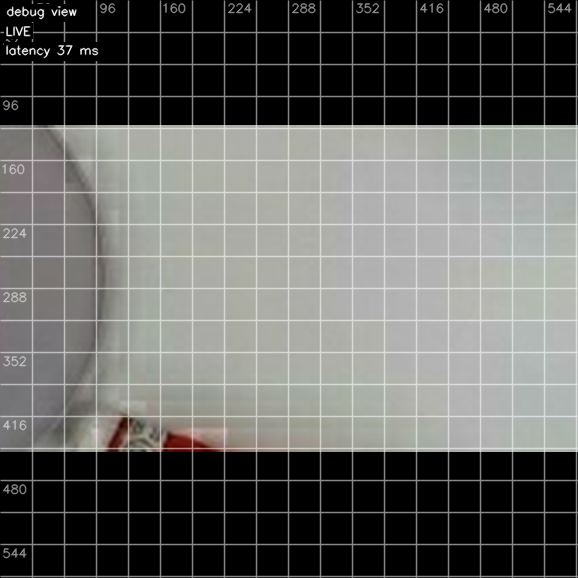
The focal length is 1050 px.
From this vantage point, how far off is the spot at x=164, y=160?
roughly 57.9 cm
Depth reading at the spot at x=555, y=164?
roughly 61.5 cm
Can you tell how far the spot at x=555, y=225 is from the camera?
roughly 61.3 cm
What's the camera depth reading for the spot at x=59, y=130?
roughly 56.9 cm
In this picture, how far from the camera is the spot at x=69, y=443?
roughly 56.4 cm
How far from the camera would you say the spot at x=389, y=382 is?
roughly 59.3 cm
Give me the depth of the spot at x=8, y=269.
roughly 56.0 cm
